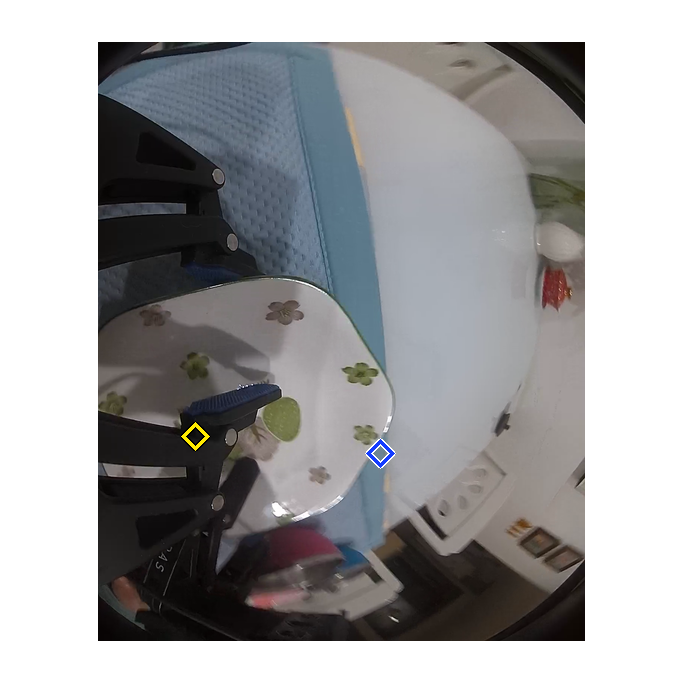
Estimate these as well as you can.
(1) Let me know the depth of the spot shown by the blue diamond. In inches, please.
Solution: 8.3 in
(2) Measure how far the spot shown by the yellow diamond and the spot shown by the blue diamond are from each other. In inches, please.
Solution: 7.7 in
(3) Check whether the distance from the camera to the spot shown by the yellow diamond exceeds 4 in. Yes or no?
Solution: no
